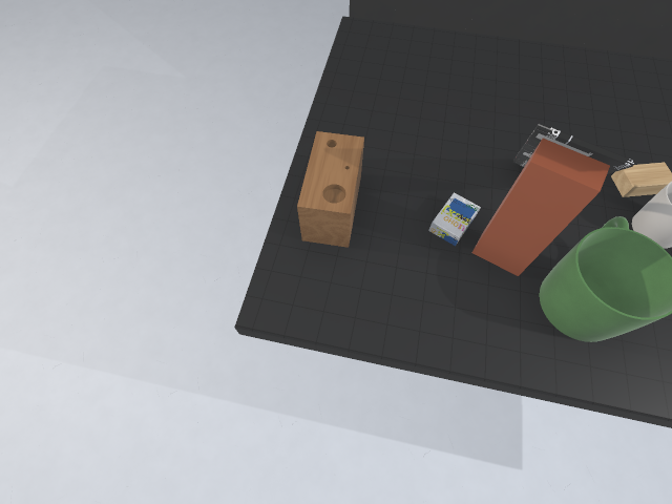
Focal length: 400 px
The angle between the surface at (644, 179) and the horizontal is 1°.
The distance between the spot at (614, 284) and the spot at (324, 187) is 13.2 inches.
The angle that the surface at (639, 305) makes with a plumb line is 3°.
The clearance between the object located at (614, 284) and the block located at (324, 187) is 8.5 inches.
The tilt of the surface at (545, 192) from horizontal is 90°.
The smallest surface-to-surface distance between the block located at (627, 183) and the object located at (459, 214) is 7.6 inches.
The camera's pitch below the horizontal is 62°.
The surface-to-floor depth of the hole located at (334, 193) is 0.3 inches.
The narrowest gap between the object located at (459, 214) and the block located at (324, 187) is 3.6 inches.
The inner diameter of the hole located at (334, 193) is 1.0 inches.
